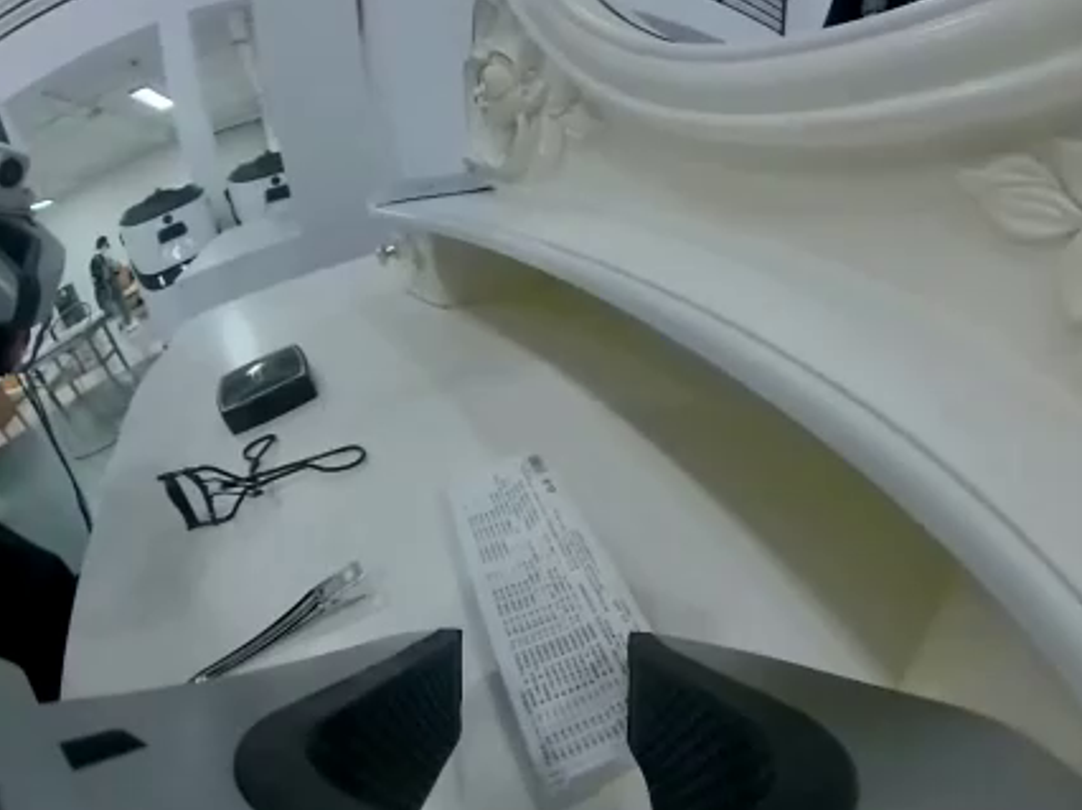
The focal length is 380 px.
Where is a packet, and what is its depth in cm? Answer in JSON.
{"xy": [539, 582], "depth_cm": 12.9}
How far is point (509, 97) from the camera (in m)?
0.274
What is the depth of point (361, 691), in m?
0.062
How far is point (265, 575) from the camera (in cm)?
13.7
